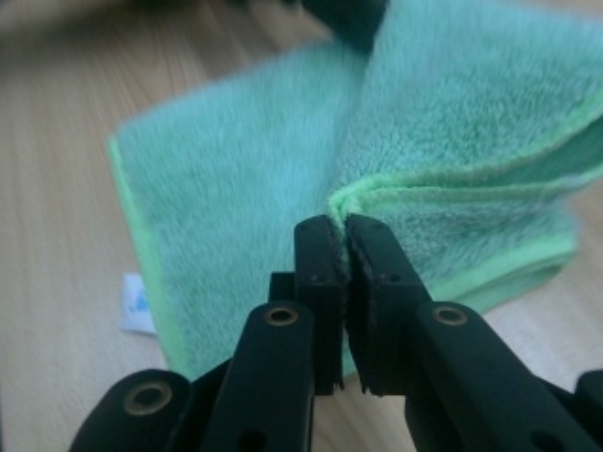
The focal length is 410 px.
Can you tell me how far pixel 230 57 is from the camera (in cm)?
20.0

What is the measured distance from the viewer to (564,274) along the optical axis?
0.426 ft

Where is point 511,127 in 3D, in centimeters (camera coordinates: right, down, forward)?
(5.4, -2.6, 10.5)

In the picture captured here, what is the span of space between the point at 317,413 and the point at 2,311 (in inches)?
5.19

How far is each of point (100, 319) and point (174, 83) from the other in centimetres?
11.5

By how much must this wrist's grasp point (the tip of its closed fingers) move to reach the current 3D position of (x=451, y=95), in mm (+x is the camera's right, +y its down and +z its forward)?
(34, -44, 5)

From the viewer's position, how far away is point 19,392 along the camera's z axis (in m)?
0.15

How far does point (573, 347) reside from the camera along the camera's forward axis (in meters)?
0.12

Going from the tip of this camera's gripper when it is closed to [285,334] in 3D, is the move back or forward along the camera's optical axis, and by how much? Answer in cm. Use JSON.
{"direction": "back", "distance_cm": 4.6}

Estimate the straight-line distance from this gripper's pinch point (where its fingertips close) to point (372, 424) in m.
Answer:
0.06

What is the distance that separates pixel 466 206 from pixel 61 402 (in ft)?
0.48

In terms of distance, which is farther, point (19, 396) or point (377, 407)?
point (19, 396)

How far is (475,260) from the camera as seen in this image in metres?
0.10

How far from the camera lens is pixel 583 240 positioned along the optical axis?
0.13 m

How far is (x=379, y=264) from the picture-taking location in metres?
0.08

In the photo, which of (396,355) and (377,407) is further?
(377,407)

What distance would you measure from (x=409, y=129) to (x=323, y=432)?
9.4 centimetres

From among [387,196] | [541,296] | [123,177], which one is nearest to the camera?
[387,196]

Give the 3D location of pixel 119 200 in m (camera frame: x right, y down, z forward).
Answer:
(-0.078, -0.011, 0.175)

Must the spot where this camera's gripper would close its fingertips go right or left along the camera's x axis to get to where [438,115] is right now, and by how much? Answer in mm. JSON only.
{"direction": "right", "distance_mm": 29}

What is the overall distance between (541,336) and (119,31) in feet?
0.81

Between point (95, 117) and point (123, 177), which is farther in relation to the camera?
point (95, 117)

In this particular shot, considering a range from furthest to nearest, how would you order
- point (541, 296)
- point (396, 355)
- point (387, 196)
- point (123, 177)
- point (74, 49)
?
point (74, 49) → point (123, 177) → point (541, 296) → point (387, 196) → point (396, 355)

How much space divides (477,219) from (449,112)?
3.3 cm

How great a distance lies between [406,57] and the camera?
129 mm

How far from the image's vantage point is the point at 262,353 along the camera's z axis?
62 millimetres

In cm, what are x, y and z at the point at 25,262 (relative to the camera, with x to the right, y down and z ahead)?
(-11.6, 1.5, 17.1)
